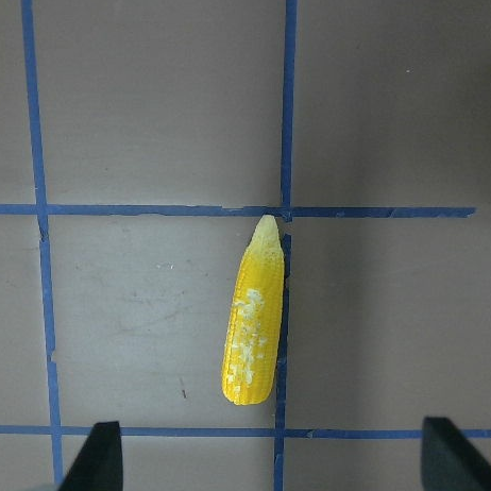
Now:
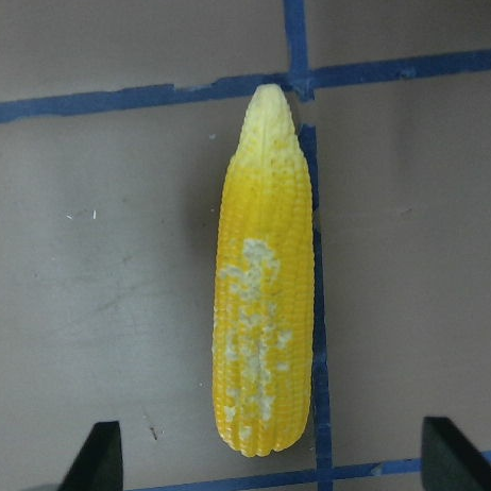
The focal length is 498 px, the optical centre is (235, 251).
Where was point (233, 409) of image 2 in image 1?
[232, 376]
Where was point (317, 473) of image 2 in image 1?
[274, 431]
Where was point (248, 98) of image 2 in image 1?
[258, 218]
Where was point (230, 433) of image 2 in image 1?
[229, 390]
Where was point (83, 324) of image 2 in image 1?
[155, 324]
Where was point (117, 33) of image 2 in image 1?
[197, 180]
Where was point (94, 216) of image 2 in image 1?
[171, 267]
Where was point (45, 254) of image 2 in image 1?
[142, 284]
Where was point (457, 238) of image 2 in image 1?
[363, 301]
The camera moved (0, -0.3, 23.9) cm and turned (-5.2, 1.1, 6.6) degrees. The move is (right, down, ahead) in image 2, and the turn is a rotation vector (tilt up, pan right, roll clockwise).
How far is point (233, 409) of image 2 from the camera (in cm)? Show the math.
Match in image 1: (232, 376)
Lens distortion: small
With the camera's turn undone = (232, 376) rotated by (5.2, -1.1, -6.6) degrees = (234, 329)
Disparity in y = 329 - 409 = -80 px
Pixels from centre = 329 - 251 = 78 px
Depth = (focal length * move down - pixels from centre * move ahead) / disparity = (498 * (-0.3) - 78 * 23.9) / (-80) = (-149.4 - 1864.2) / (-80) = -2013.6 / (-80) = 25.2 cm
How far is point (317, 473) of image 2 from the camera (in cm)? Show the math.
Match in image 1: (274, 431)
Lens distortion: small
With the camera's turn undone = (274, 431) rotated by (5.2, -1.1, -6.6) degrees = (281, 376)
Disparity in y = 376 - 473 = -97 px
Pixels from centre = 376 - 251 = 125 px
Depth = (focal length * move down - pixels from centre * move ahead) / disparity = (498 * (-0.3) - 125 * 23.9) / (-97) = (-149.4 - 2987.5) / (-97) = -3136.9 / (-97) = 32.3 cm
